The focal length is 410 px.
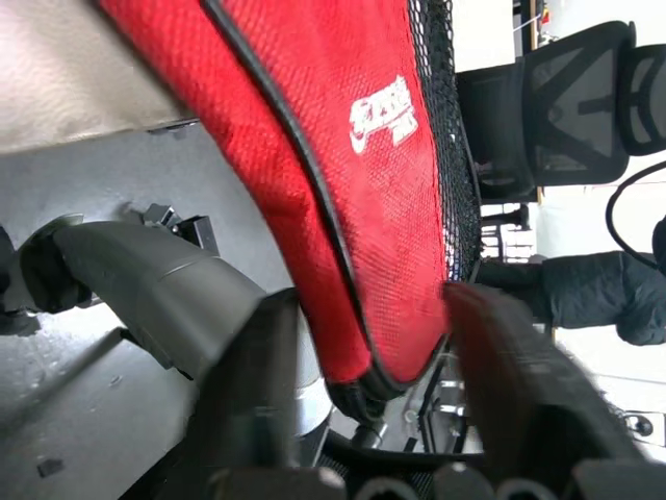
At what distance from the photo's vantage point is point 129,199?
0.901 meters

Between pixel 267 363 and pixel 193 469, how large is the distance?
0.071ft

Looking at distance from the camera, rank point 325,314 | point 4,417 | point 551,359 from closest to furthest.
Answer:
point 551,359 → point 325,314 → point 4,417

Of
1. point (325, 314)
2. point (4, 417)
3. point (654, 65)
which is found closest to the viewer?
point (325, 314)

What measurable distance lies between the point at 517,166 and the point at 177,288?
1.126 m

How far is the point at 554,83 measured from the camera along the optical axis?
105.4cm

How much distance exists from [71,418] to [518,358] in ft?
3.048

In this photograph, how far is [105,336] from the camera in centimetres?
83.2

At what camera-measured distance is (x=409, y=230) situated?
0.451ft

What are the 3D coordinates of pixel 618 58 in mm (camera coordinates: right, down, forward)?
(703, -480, 976)

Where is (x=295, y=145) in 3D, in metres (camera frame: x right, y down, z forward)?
(-0.008, -0.023, 0.086)

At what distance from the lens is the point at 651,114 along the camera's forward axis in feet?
3.108

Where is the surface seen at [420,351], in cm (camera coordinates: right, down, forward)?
(3.3, 3.5, 14.8)

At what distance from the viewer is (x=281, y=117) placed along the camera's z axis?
8.4 cm

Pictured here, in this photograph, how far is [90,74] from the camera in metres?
0.074

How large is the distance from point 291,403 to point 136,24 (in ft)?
0.254

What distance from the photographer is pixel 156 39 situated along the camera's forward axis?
3.02 inches

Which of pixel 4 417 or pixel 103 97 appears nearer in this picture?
pixel 103 97

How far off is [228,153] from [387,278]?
0.059 m

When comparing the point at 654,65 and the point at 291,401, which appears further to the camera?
the point at 654,65

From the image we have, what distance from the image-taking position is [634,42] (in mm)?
963

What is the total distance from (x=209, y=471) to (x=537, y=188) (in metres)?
1.337

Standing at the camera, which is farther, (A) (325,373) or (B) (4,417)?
(B) (4,417)
